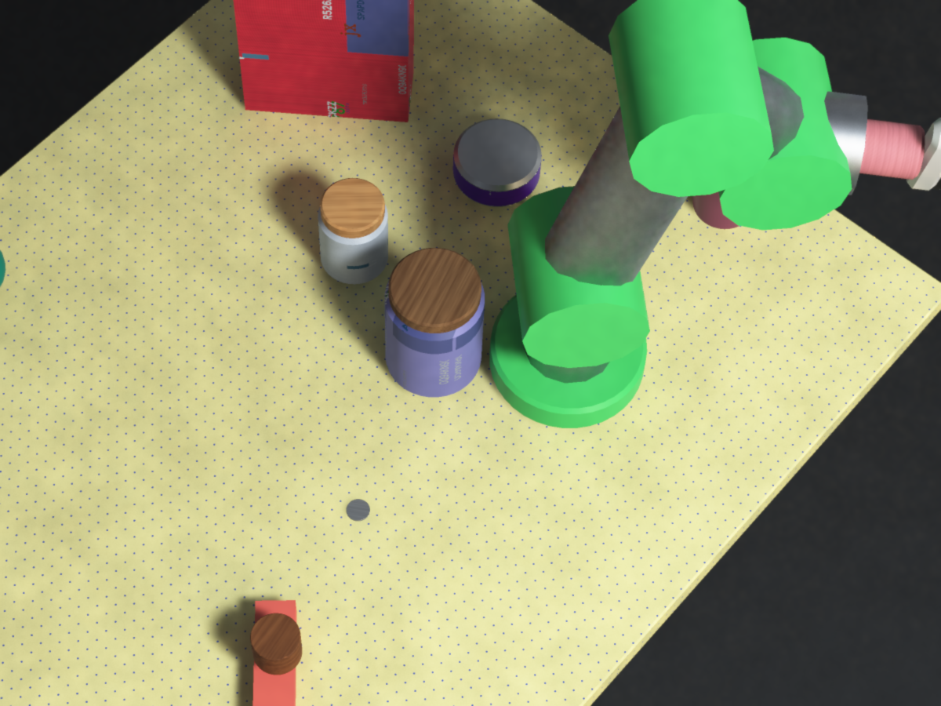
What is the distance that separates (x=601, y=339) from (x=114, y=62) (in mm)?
1296

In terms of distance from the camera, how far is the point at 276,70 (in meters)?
2.071

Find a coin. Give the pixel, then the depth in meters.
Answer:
(357, 510), 1.917 meters

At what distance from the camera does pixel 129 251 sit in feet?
6.715

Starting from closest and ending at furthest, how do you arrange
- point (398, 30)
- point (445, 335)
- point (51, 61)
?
point (445, 335) < point (398, 30) < point (51, 61)

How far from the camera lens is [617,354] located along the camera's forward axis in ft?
6.152

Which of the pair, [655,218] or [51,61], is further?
[51,61]

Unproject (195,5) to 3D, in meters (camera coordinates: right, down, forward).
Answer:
(-0.381, -0.481, 2.984)

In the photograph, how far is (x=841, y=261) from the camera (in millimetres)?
2062

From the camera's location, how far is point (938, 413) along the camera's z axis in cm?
269.7

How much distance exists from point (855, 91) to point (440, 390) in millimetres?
1192

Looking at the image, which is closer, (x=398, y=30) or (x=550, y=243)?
(x=550, y=243)

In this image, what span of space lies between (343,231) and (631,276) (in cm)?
29.2

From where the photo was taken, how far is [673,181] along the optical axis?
1646mm

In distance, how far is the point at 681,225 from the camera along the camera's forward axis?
207.8 centimetres

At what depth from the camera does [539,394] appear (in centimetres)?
194.2

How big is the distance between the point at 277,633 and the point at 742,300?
1.842 feet

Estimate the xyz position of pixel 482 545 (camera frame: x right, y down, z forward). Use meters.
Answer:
(0.011, 0.170, 1.905)

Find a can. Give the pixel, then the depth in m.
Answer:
(496, 162), 2.066 m
